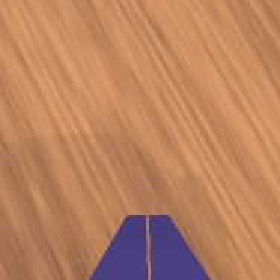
the depth at the spot at [81, 23], in millimetres?
112 mm.

distance camera the spot at [161, 18]
Measure in millimetres.
116 mm.

How far away from the viewer does the spot at [206, 83] sit, in millimetres?
114 mm.

what depth is the spot at [151, 115] at
Measure in millimetres.
110 mm.

Now find how far the spot at [161, 18] is from the spot at [81, 23]. Measure in millimetres.
20 mm.

